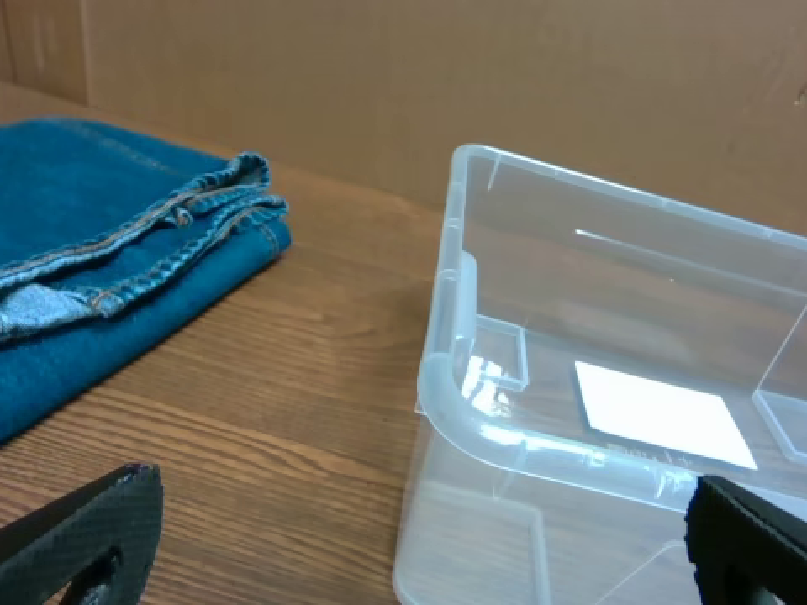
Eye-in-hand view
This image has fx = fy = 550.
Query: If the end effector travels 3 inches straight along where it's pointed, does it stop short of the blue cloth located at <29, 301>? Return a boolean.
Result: True
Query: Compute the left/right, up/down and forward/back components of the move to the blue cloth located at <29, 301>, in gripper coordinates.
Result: 19.4 centimeters left, 4.4 centimeters down and 16.9 centimeters forward.
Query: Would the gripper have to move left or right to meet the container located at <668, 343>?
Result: Right.
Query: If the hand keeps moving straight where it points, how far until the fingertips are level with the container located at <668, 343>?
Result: 30.7 centimeters.
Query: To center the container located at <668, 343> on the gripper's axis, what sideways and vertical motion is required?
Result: 19.6 centimeters right and 14.8 centimeters down.
